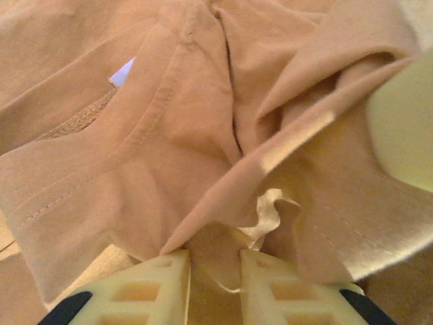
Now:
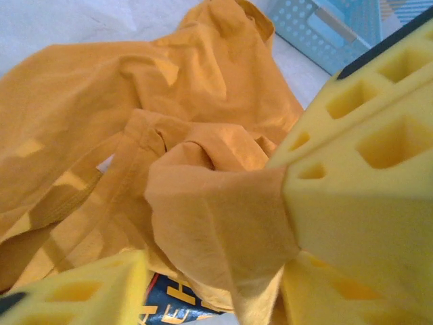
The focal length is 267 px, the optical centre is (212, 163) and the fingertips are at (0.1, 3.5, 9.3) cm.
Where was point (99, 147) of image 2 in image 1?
[111, 43]
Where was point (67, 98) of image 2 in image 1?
out of view
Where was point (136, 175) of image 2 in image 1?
[172, 98]
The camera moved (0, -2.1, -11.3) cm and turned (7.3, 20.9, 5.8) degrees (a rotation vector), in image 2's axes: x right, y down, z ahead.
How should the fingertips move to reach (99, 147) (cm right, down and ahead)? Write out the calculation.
In image 1: (111, 43)
Lens distortion: small
Without the rotation = (111, 43) rotated by (-7.3, -20.9, -5.8) degrees = (-29, 76)
Disparity in x = -29 − 99 = -128 px
Pixels from centre = -29 − 212 = -241 px
Depth = (focal length × move right − pixels from centre × move ahead) / disparity = (267 × 0 − (-241) × (-11.3)) / (-128) = (0 − 2723.3) / (-128) = -2723.3 / (-128) = 21.3 cm
Right of the camera = (x − centre x) × depth / focal length = (99 − 212) × 21.3 / 267 = -9.0 cm
Down from the camera = (y − centre y) × depth / focal length = (147 − 163) × 21.3 / 267 = -1.3 cm
From the fingertips = (right, down, depth) − fingertips = (-9.0, -1.3, 21.3) − (0.1, 3.5, 9.3) = (-9.1, -4.8, 12.0) cm
Between the fingers? no
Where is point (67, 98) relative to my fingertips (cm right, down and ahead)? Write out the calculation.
In image 1: out of view, so can't triangulate
Depth by eye ≈ 22.0 cm
Right of the camera ≈ -12.1 cm
Down from the camera ≈ -5.4 cm
From the fingertips = (right, down, depth) − fingertips = (-12.1, -5.4, 22.0) − (0.1, 3.5, 9.3) = (-12.2, -8.9, 12.7) cm
Between the fingers? no
